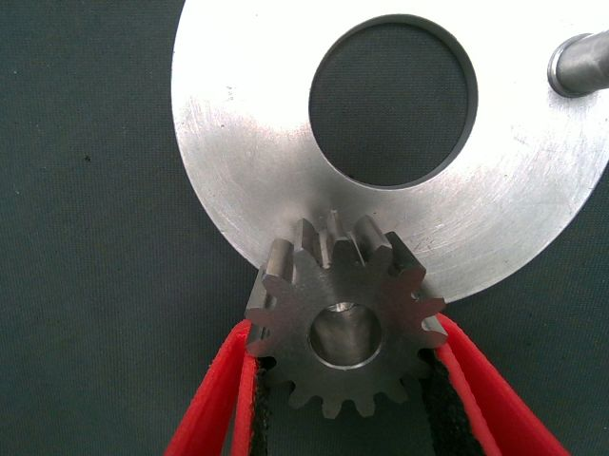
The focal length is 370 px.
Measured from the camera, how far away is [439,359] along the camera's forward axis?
7.4 cm

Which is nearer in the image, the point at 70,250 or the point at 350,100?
the point at 350,100

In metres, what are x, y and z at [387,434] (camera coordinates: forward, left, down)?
(0.155, -0.035, 0.085)

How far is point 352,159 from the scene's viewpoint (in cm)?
12.5

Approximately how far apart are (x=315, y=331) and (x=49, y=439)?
0.161 meters

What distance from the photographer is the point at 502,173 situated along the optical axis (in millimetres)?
119

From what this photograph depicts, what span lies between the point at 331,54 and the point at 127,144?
0.250ft

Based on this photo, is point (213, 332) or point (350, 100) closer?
point (350, 100)

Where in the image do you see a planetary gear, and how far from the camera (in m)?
(314, 275), 0.072 m

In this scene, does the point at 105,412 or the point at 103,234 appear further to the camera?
the point at 105,412

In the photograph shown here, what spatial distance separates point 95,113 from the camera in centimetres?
12.5

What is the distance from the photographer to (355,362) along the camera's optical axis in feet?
0.255

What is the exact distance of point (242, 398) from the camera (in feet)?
0.217

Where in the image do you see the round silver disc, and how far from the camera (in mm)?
(247, 123), 118 mm

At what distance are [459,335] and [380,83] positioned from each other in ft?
0.269

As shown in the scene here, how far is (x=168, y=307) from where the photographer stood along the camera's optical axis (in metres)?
0.145

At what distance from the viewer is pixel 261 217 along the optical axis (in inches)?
5.01

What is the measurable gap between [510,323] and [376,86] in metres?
0.101

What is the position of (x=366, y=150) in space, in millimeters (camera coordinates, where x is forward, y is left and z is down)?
(124, -20, -29)
